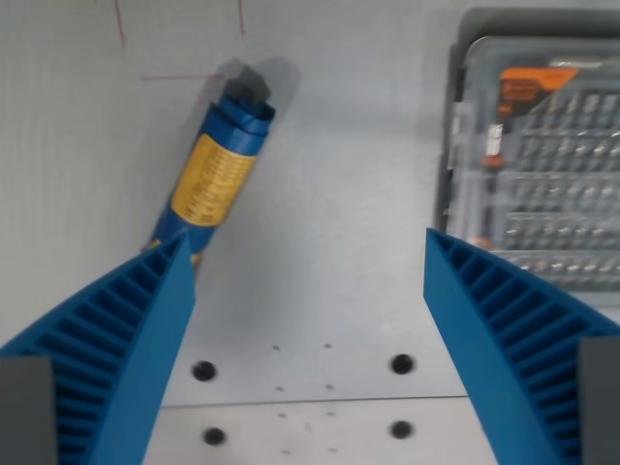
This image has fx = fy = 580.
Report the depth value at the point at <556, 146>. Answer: I'd say 33 cm.
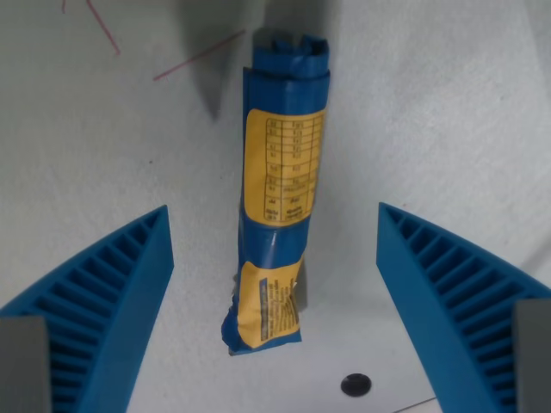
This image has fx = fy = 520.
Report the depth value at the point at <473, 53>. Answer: I'd say 23 cm.
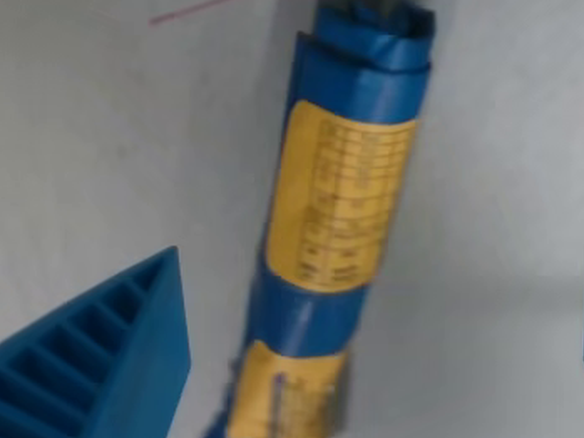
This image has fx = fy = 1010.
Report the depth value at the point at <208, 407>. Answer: I'd say 33 cm.
